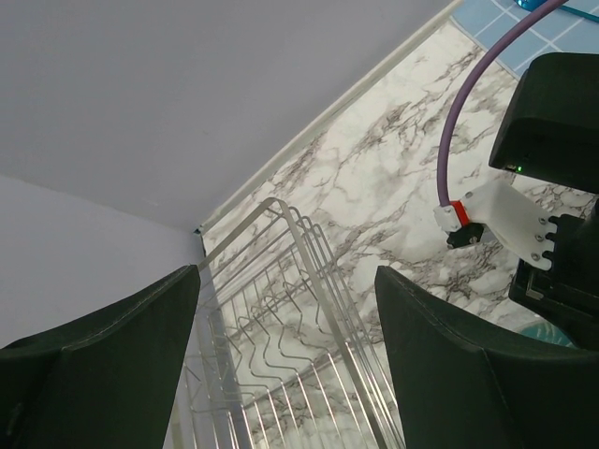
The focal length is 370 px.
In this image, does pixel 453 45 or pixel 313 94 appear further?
pixel 313 94

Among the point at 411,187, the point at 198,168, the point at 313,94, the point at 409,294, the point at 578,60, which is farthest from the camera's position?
the point at 198,168

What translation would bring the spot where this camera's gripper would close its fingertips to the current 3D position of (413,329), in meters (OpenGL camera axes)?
(0.037, -0.009, 0.047)

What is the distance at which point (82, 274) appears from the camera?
0.522 metres

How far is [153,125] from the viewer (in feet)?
1.748

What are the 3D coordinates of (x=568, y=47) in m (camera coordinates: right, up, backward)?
(0.300, 0.204, -0.408)

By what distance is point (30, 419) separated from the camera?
6.1cm

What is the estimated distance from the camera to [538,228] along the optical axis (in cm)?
26.0

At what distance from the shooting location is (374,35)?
1.759 ft

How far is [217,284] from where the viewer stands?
64.6cm

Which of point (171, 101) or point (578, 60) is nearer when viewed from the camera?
point (578, 60)

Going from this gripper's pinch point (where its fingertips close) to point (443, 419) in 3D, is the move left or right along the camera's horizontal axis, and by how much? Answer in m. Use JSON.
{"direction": "right", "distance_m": 0.038}

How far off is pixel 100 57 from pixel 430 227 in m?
0.448

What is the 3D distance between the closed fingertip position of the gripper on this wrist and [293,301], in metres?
0.392

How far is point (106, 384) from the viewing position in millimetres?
80

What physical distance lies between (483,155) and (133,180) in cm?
51.9

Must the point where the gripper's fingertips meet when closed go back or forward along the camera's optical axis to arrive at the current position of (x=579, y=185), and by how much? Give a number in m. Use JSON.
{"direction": "forward", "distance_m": 0.048}

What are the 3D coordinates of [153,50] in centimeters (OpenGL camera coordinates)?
(-18.4, 22.1, -44.8)

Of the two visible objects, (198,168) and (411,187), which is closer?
(411,187)

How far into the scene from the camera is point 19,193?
1.687 ft

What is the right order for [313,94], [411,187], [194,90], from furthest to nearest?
[313,94] → [194,90] → [411,187]

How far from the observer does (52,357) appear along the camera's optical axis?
0.064 metres

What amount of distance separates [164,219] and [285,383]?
385 millimetres

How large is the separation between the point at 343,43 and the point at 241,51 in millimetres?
150

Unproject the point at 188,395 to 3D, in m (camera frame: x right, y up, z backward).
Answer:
(-0.168, -0.246, -0.538)

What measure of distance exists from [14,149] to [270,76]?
1.192 ft

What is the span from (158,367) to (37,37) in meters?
0.454
